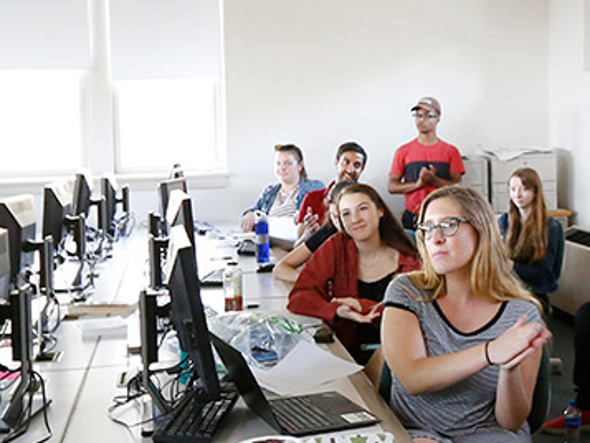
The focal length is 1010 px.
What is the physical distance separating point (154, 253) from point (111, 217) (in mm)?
2577

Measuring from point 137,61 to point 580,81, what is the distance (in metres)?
3.69

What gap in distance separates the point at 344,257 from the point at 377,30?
5.06m

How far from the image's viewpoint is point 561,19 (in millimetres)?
8658

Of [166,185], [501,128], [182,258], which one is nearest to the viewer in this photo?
[182,258]

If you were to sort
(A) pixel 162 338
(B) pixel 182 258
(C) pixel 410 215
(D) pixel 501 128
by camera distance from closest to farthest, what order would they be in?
(B) pixel 182 258 → (A) pixel 162 338 → (C) pixel 410 215 → (D) pixel 501 128

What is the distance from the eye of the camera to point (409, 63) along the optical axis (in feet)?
28.6

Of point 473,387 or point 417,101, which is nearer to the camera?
point 473,387

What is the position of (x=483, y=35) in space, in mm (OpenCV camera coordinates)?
(1657, -1622, 8809)

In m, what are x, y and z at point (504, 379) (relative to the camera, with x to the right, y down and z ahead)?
(0.52, 0.39, 2.46)

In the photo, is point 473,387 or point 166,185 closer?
point 473,387

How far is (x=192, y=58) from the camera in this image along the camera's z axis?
8.62 meters

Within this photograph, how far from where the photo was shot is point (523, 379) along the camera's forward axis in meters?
2.47

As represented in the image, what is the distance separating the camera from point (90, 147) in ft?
28.1

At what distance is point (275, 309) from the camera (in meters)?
4.01

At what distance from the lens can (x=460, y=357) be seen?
95.5 inches

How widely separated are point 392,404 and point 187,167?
6243 mm

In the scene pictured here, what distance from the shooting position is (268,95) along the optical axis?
8.53 metres

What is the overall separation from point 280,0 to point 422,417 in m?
6.38

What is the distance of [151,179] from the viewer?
343 inches

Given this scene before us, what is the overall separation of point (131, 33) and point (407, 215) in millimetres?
2781

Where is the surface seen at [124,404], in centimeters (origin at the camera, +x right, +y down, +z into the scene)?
(-43, 47, 263)

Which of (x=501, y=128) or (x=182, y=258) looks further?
(x=501, y=128)
